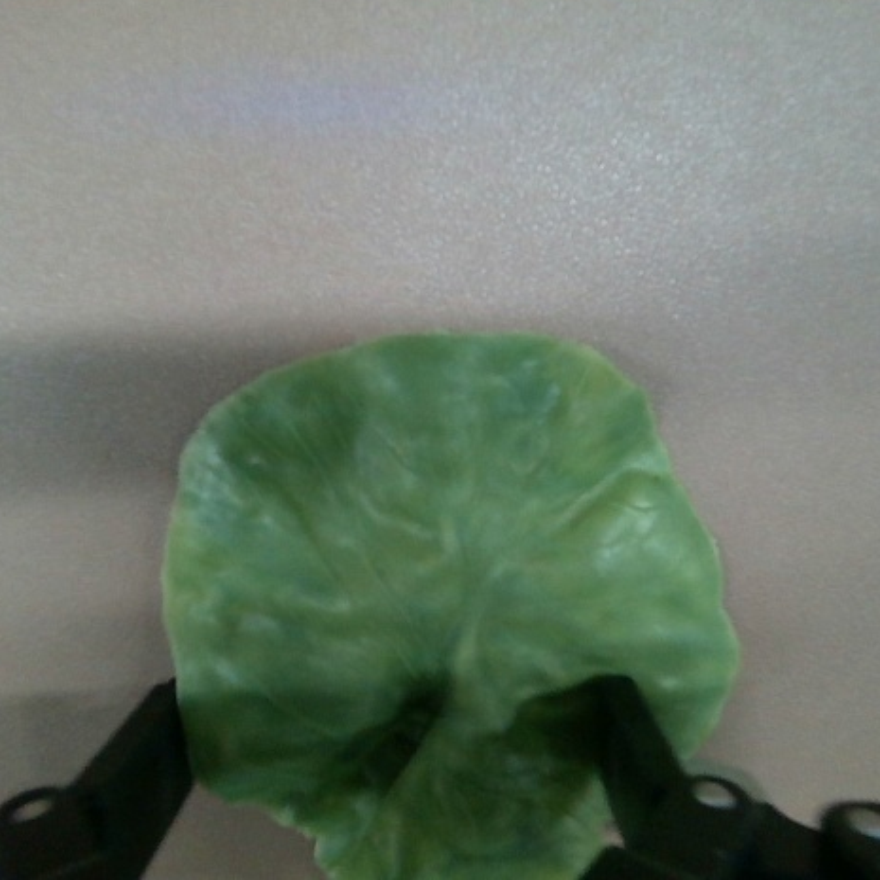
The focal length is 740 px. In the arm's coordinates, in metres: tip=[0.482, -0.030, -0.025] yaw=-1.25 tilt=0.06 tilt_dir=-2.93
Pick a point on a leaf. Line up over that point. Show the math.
Leaf: pixel (441, 542)
Going straight down, the gripper lands at: (397, 695)
Offset right in the picture ≈ 0.011 m
Offset up in the picture ≈ 0.048 m
Picture right, in the arm's axes = (cos(yaw), sin(yaw)) = (cos(-1.25), sin(-1.25)) = (0.315, -0.949)
Picture up, in the arm's axes = (-sin(yaw), cos(yaw)) = (0.949, 0.315)
Move = offset right * picture right + offset up * picture up = 0.011 * (0.315, -0.949) + 0.048 * (0.949, 0.315) = (0.049, 0.005) m
New position = tip + move = (0.482, -0.030) + (0.049, 0.005) = (0.531, -0.025) m
Length of the move = sqrt(0.049^2 + 0.005^2) = 0.049 m
Lined up to begin with (within 0.02 m)? 0.049 >= 0.02, so no
